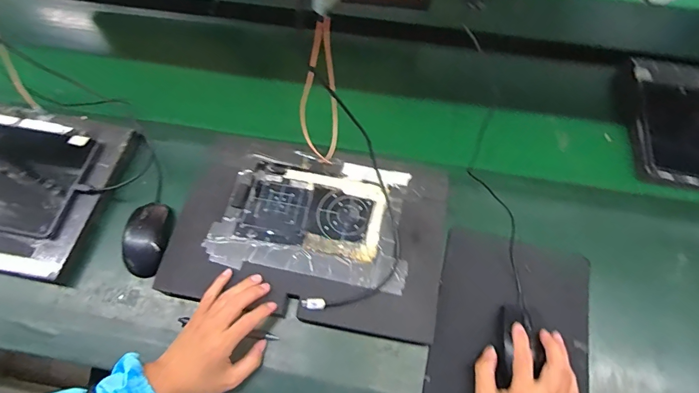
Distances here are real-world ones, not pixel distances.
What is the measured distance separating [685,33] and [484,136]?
26.72 inches

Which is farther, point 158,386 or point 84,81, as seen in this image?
point 84,81

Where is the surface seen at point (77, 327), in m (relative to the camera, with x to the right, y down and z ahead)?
(-0.361, 0.174, 0.516)

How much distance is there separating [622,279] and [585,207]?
116 millimetres

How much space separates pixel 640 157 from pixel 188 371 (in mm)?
733

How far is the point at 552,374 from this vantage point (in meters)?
0.441

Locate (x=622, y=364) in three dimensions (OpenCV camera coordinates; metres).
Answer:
(0.367, 0.226, 0.521)

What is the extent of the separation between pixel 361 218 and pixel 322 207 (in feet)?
0.199

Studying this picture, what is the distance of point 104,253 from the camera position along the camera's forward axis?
56.4 centimetres

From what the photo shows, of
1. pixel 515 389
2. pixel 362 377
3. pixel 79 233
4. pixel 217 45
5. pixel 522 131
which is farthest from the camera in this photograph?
pixel 217 45

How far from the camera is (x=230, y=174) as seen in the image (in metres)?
0.588

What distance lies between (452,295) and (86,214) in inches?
21.35

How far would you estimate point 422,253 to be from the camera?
54.7cm

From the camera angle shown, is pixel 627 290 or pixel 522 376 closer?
pixel 522 376

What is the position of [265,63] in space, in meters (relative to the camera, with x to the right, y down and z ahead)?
(-0.198, -0.313, 0.910)

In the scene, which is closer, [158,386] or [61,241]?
[158,386]

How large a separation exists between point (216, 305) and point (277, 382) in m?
0.128

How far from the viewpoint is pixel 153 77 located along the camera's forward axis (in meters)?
0.739

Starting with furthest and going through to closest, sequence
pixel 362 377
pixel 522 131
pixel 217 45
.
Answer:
pixel 217 45
pixel 522 131
pixel 362 377

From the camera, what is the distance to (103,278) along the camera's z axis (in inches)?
21.53

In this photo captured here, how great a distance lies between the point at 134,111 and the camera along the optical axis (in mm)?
658

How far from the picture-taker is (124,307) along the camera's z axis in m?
0.532

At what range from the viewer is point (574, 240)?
58.9 cm
